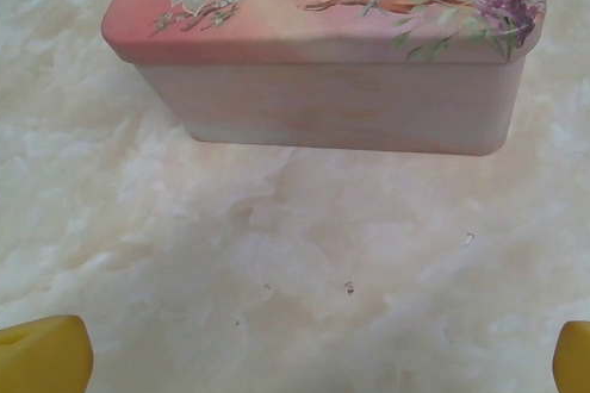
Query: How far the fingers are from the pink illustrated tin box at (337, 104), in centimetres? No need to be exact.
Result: 13 cm
